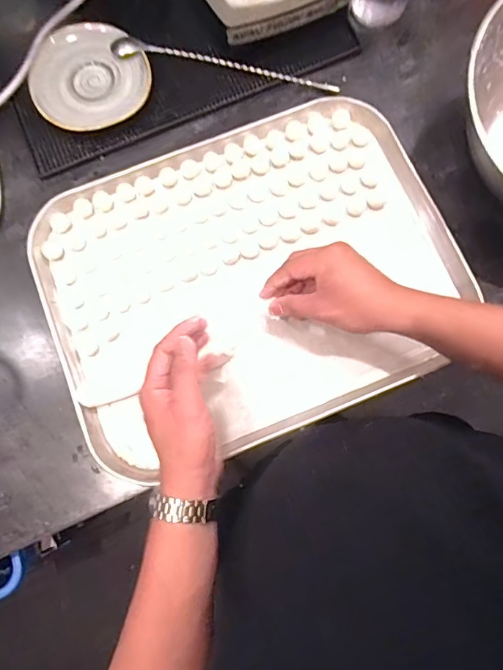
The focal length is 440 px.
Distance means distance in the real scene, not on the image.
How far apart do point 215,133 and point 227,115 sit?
28mm

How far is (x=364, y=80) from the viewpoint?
58.0 centimetres

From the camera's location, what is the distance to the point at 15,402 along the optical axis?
1.668ft

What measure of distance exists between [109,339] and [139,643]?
305 mm

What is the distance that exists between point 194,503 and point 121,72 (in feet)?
1.730

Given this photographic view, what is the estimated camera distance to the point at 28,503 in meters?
0.482

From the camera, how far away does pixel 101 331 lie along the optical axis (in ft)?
1.713

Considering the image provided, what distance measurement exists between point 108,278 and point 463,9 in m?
0.587

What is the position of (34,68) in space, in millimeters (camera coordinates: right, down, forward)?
(-272, -334, 556)

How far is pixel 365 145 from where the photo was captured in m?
0.558

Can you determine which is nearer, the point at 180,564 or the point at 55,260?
the point at 180,564

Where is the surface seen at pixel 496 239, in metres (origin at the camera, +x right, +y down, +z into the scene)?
(0.301, -0.118, 0.547)

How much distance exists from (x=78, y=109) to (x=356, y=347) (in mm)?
456

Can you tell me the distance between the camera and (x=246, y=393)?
0.505 meters

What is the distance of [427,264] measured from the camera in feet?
1.725

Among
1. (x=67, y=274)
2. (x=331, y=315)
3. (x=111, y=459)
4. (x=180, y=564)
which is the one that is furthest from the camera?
(x=67, y=274)

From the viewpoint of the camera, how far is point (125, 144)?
0.565 metres

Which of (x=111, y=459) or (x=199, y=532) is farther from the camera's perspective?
(x=111, y=459)

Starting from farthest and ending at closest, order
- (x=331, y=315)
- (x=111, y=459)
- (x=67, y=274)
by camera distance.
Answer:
(x=67, y=274) → (x=111, y=459) → (x=331, y=315)

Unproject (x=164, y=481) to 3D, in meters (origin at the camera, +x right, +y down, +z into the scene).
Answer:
(-0.074, 0.126, 0.379)

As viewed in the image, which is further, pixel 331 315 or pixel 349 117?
pixel 349 117

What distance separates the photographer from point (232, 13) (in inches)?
19.76

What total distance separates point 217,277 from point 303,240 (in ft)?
0.376
